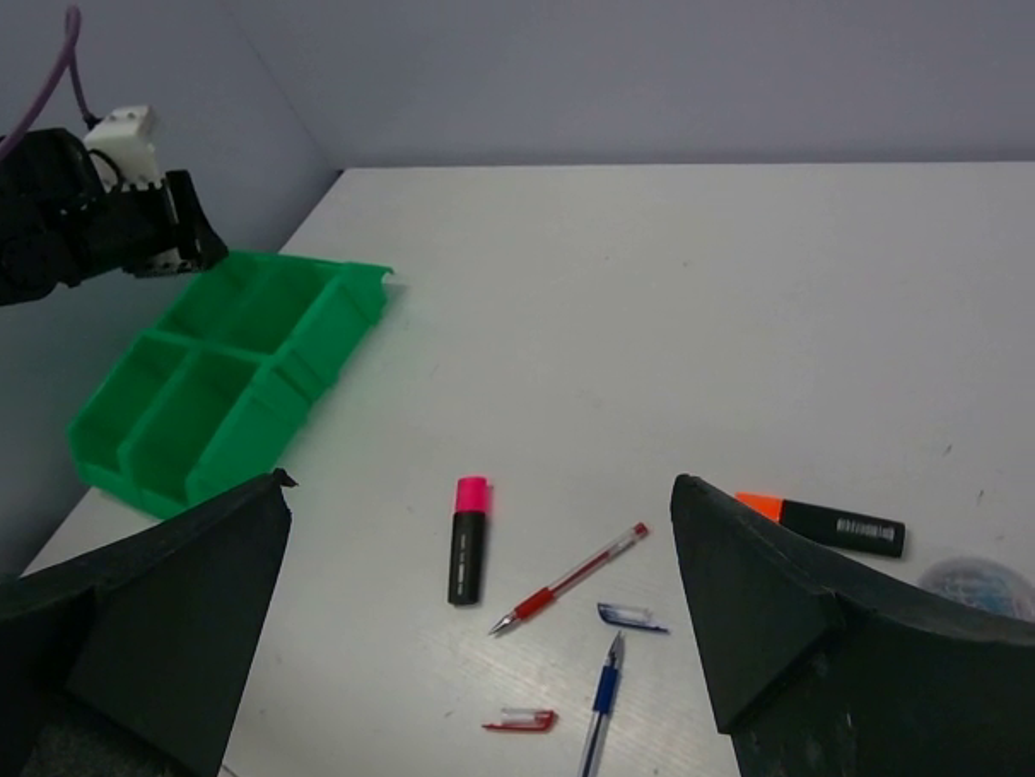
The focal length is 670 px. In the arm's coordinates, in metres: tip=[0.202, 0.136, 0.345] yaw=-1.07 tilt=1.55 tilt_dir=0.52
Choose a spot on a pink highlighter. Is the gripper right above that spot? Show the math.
Pink highlighter: at (468, 543)
Where the gripper would land: (710, 766)
Error right in the image ~ -0.154 m
Error up in the image ~ 0.163 m
Image right, in the arm's axes = (cos(yaw), sin(yaw)) = (cos(-1.07), sin(-1.07)) = (0.480, -0.877)
Image up, in the arm's axes = (-sin(yaw), cos(yaw)) = (0.877, 0.480)
Move = error right * image right + error up * image up = -0.154 * (0.480, -0.877) + 0.163 * (0.877, 0.480) = (0.069, 0.213) m
Target = tip + move = (0.202, 0.136) + (0.069, 0.213) = (0.271, 0.349) m
Distance to move = sqrt(0.069**2 + 0.213**2) = 0.224 m
Lined up (within 0.02 m)? 0.224 >= 0.02, so no
